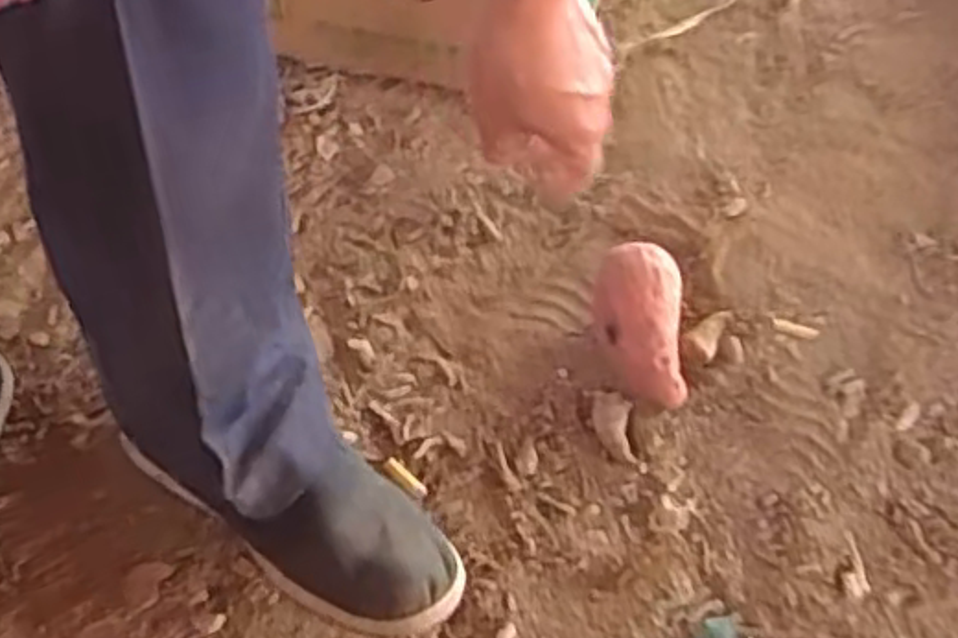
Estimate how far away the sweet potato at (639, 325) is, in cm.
73.6
